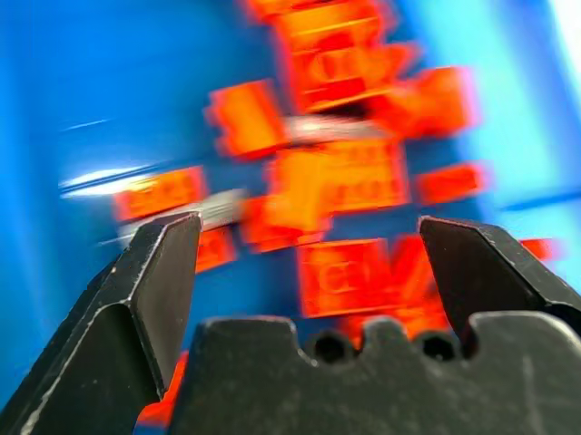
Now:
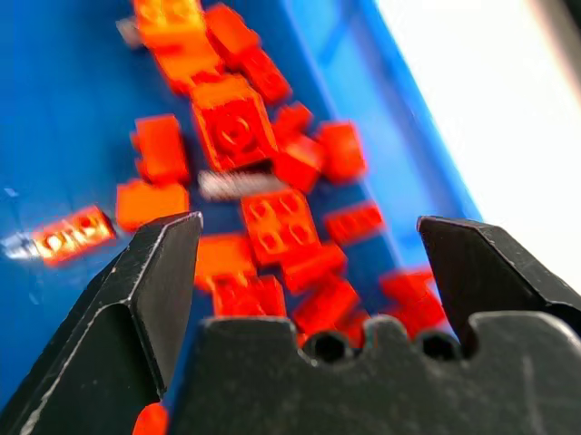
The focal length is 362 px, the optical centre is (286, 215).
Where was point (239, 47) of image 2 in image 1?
out of view
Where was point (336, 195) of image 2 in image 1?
[438, 145]
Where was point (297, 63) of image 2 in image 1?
out of view
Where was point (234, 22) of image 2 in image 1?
out of view
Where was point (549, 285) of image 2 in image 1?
on the gripper
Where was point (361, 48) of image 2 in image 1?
out of view
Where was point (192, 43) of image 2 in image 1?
out of view
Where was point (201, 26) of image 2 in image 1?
out of view
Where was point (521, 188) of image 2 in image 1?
out of view
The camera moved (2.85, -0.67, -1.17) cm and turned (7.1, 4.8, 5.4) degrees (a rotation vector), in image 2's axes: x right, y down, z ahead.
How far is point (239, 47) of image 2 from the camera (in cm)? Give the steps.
Match in image 1: out of view, so can't triangulate
Depth by eye ~ 19.3 cm
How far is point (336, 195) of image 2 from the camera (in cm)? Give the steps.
Match in image 1: (438, 145)
Lens distortion: small
Corrected for the turn = (438, 145) rotated by (-7.1, -4.8, -5.4) degrees = (396, 180)
Shift in x = 396 - 336 = 60 px
Pixels from centre = 396 - 286 = 110 px
Depth = (focal length * move right - pixels from centre * move ahead) / shift = (362 * 2.85 - 110 * (-1.17)) / 60 = (1031.7 - (-128.7)) / 60 = 1160.4 / 60 = 19.3 cm
